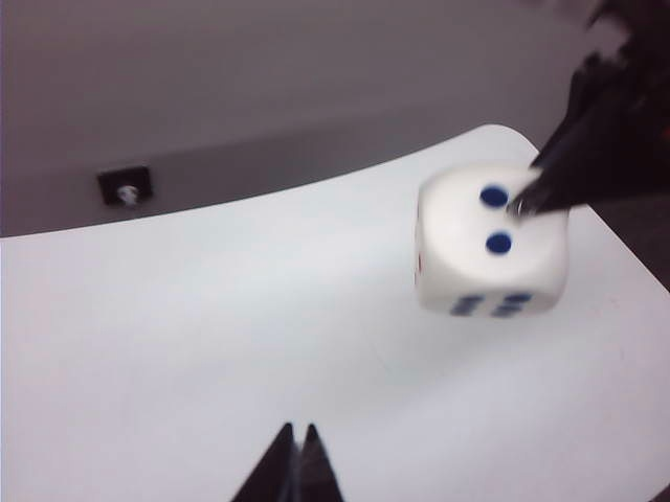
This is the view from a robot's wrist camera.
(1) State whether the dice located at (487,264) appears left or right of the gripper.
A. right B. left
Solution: A
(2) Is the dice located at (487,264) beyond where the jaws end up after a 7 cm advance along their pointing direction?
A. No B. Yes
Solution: B
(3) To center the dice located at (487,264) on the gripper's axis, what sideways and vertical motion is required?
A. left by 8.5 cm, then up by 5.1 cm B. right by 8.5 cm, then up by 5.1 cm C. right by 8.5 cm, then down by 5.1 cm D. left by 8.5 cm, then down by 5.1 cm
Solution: C
